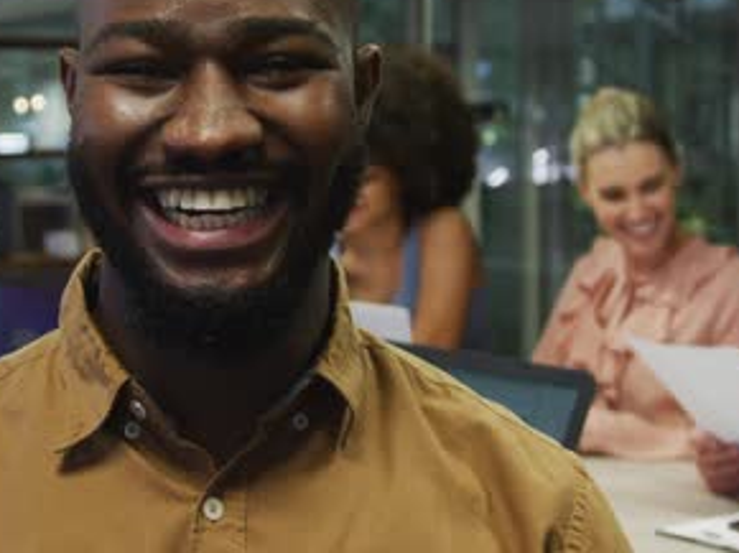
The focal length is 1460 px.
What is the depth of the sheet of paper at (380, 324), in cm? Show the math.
Edge pixels: (351, 314), (411, 321)
Actual size ≈ 9.1 cm
Size in pixels = sqrt((411 - 351)^2 + (321 - 314)^2) = 60 px
Distance from the camera = focal length * actual size / size in pixels = 1460 * 9.1 / 60 = 221.4 cm
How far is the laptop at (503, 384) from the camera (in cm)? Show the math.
Edge pixels: (397, 342), (576, 450)
Actual size ≈ 26.4 cm
Size in pixels = sqrt((576 - 397)^2 + (450 - 342)^2) = 209 px
Distance from the camera = focal length * actual size / size in pixels = 1460 * 26.4 / 209 = 184.4 cm
